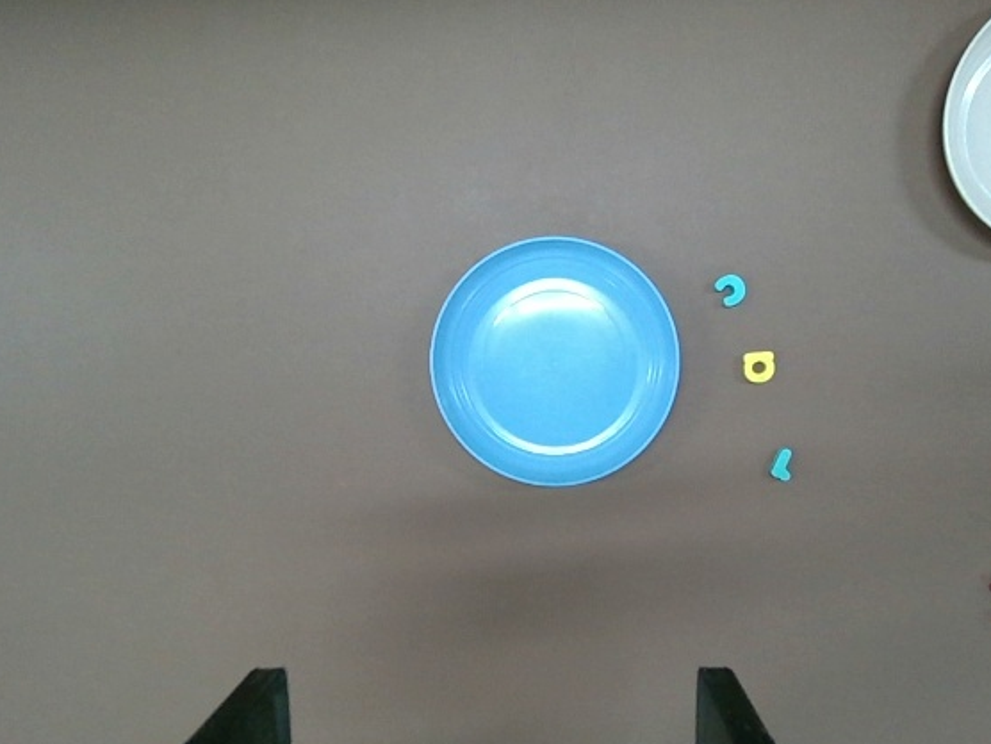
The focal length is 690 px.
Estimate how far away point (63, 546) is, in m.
0.60
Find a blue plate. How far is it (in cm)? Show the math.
Pixel: (555, 361)
Endpoints: (430, 362), (679, 362)
Span in the image = 679 − 430 = 249 px
Actual span ≈ 19.7 cm
Depth = focal length × actual span / span in the image = 690 × 19.7 / 249 = 54.6 cm
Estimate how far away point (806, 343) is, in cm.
56.4
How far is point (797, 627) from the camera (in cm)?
59.2
